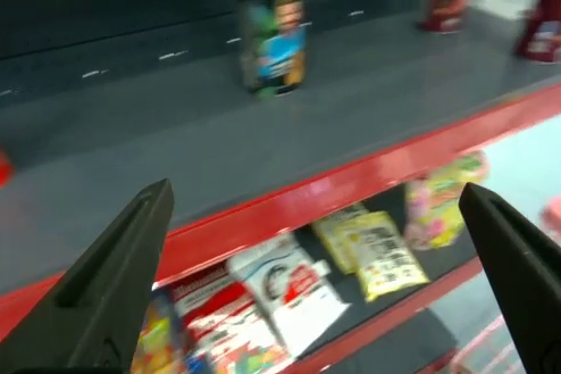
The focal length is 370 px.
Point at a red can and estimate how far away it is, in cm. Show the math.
Location: (449, 17)
Edge pixels: (426, 16), (462, 16)
Apparent span = 462 - 426 = 36 px
True span ~ 5.5 cm
Distance = focal length * true span / apparent span = 370 * 5.5 / 36 = 56.5 cm
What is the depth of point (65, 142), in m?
0.391
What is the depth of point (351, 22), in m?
0.617
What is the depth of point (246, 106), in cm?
42.6
